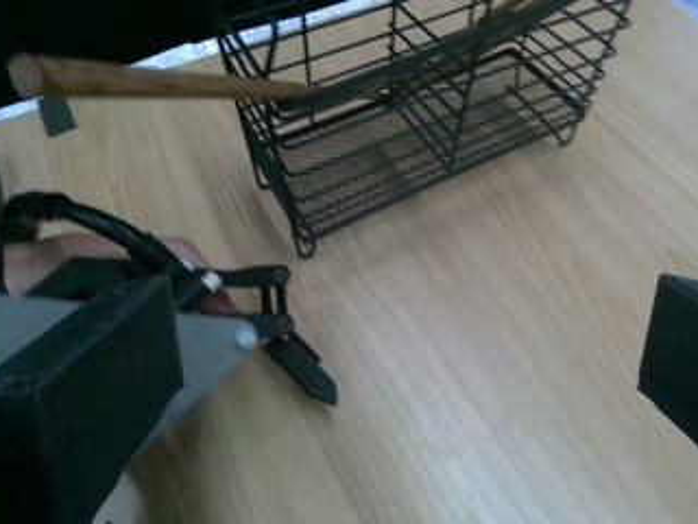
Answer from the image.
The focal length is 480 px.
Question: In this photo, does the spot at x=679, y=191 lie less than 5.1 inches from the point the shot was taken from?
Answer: no

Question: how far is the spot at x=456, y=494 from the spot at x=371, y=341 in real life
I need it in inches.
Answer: 3.3 inches

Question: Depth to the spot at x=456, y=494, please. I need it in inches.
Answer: Maybe 8.4 inches.

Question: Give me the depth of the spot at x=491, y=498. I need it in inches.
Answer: Roughly 8.3 inches.

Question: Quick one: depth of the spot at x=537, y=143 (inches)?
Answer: The spot at x=537, y=143 sits about 13.0 inches away.

